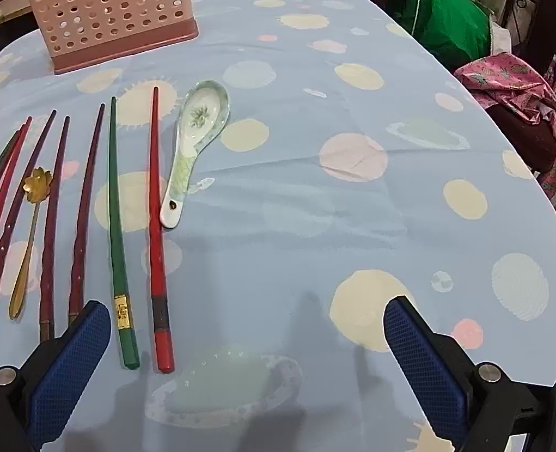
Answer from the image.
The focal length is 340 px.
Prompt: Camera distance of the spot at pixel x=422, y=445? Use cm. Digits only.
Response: 12.6

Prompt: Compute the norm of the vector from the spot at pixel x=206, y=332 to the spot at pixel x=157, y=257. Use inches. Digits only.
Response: 2.0

